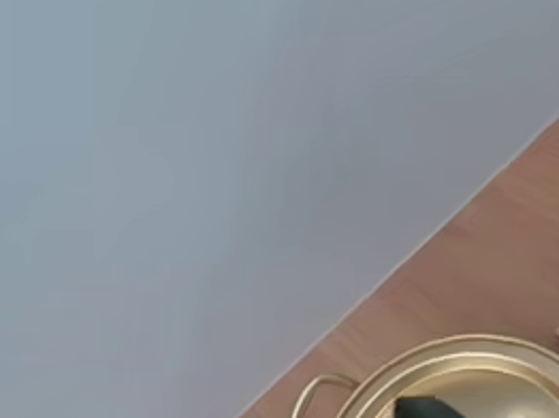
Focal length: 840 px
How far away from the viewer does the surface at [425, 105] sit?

About 58.7 cm

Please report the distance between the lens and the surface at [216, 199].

About 53.7 cm

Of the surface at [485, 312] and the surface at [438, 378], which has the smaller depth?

The surface at [438, 378]

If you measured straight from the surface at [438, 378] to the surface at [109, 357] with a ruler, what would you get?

About 21.6 cm

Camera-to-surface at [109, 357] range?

About 55.3 cm

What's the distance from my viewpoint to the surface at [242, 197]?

About 54.6 cm

